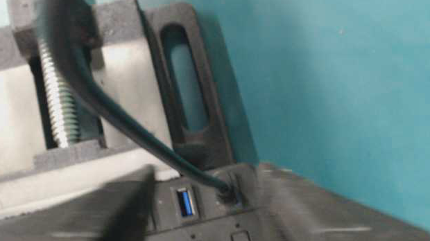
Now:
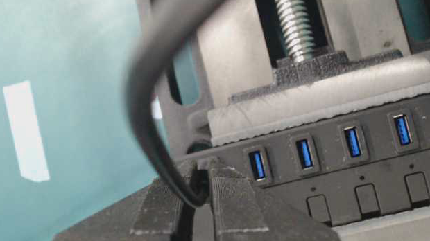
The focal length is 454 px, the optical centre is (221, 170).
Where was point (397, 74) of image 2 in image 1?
[138, 161]
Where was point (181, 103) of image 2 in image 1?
out of view
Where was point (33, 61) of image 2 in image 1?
out of view
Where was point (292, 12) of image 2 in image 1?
[59, 102]
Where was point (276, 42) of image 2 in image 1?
hidden
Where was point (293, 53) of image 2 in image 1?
[58, 139]
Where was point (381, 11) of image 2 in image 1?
[147, 104]
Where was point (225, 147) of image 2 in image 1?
out of view
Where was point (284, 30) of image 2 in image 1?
[51, 117]
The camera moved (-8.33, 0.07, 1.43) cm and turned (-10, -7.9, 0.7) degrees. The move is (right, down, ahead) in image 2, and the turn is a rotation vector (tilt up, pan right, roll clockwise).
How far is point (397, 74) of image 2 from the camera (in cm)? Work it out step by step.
In image 1: (138, 161)
Lens distortion: small
With the camera's turn undone = (138, 161) rotated by (10, 7.9, -0.7) degrees = (200, 82)
Parallax in x = 200 - 397 = -197 px
Pixels from centre = 200 - 221 = -21 px
Depth = (focal length * move right - pixels from centre * move ahead) / parallax = (454 * (-8.33) - (-21) * 1.43) / (-197) = (-3781.82 - (-30.03)) / (-197) = -3751.79 / (-197) = 19.0 cm
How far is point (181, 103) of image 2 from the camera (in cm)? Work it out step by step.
In image 1: out of view, so can't triangulate
Depth: about 25.9 cm
